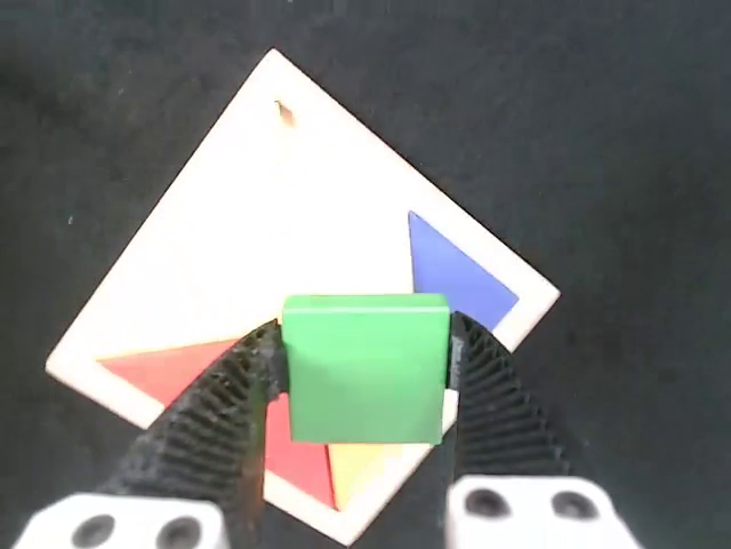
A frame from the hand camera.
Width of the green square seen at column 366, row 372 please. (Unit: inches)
1.6 in
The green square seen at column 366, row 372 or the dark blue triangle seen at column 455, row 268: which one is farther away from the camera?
The dark blue triangle, by depth.
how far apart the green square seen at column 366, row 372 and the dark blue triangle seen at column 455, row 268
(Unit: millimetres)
The distance is about 61 mm.
